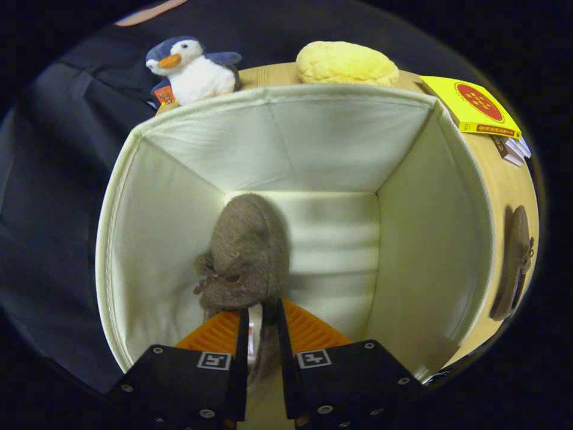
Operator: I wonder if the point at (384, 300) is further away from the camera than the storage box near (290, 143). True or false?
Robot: true
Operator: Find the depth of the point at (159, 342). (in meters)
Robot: 0.102
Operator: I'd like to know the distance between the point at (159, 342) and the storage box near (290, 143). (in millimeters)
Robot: 207
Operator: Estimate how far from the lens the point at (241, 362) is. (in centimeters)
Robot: 6.0
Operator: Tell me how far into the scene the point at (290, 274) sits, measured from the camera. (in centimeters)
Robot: 21.1
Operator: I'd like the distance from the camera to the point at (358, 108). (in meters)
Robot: 0.085
